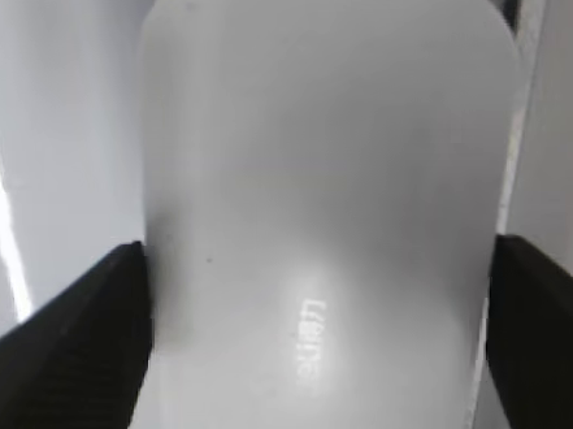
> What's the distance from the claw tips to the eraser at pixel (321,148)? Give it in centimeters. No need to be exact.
About 3 centimeters.
